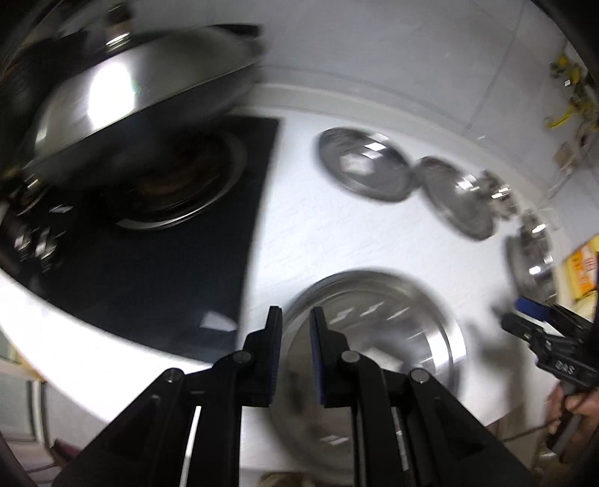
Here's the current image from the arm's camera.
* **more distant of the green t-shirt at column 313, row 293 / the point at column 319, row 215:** no green t-shirt visible
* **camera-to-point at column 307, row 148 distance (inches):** 11.2
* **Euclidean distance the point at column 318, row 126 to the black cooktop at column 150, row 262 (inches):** 11.5
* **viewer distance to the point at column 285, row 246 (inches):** 8.5
